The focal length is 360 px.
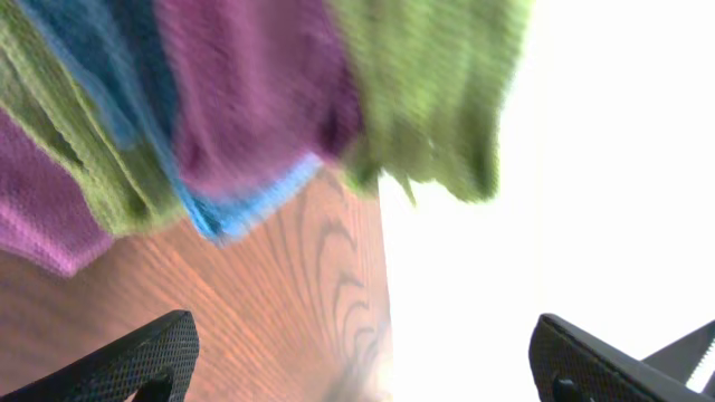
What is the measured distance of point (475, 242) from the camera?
45.9 cm

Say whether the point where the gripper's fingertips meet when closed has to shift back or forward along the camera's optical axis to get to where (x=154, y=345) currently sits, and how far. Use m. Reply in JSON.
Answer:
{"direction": "back", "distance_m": 0.018}

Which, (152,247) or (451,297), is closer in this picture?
(152,247)

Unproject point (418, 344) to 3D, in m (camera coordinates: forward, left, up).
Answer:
(0.785, -0.126, -0.310)

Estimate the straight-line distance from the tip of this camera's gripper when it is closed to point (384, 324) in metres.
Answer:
0.73

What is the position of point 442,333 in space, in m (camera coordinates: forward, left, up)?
(0.678, -0.155, -0.247)

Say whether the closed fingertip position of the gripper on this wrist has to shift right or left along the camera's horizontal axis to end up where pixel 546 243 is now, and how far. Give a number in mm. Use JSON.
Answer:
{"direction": "right", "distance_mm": 212}

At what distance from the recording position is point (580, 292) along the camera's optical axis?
1.452 feet

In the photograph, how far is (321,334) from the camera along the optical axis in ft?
1.53

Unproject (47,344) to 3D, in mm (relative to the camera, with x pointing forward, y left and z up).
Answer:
(163, 142, -65)

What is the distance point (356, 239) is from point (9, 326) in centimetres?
33.4

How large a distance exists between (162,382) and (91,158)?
0.06 metres

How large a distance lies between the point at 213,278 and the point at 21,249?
0.13 meters

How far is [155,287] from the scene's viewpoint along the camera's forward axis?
20.4 cm

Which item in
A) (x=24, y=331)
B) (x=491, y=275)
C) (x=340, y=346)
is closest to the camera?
(x=24, y=331)

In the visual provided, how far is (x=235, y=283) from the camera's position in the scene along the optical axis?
0.27m

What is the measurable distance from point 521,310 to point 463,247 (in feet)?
0.44

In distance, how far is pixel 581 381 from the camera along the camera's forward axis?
2.93 inches

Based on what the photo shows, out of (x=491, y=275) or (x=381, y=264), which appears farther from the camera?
(x=381, y=264)

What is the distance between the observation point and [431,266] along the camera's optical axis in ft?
1.78

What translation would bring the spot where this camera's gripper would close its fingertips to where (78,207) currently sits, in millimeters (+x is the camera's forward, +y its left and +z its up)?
(29, 96, 32)

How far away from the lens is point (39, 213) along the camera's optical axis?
11.5cm

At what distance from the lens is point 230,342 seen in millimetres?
292

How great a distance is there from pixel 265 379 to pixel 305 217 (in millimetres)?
186

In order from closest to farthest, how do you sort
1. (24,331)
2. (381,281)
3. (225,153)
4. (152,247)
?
(225,153), (24,331), (152,247), (381,281)

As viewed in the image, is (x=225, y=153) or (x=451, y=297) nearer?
(x=225, y=153)

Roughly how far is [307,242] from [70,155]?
0.818 feet
